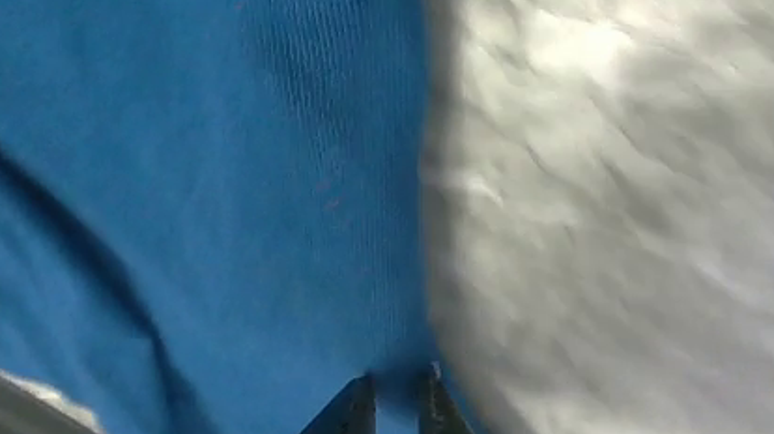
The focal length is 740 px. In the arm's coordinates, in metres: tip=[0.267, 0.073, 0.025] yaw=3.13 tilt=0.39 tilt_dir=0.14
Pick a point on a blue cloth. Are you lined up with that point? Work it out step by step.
Blue cloth: pixel (116, 92)
Where the gripper would land: (412, 359)
Offset right in the image ≈ -0.059 m
Offset up in the image ≈ 0.048 m
Image right, in the arm's axes = (cos(yaw), sin(yaw)) = (cos(3.13), sin(3.13)) = (-1.000, 0.012)
Image up, in the arm's axes = (-sin(yaw), cos(yaw)) = (-0.012, -1.000)
Move = offset right × image right + offset up × image up = -0.059 × (-1.000, 0.012) + 0.048 × (-0.012, -1.000) = (0.058, -0.049) m
Target = tip + move = (0.267, 0.073) + (0.058, -0.049) = (0.325, 0.024) m
Distance to move = √(0.058² + (-0.049)²) = 0.076 m
Lined up (within 0.02 m)? 0.076 ≥ 0.02, so no
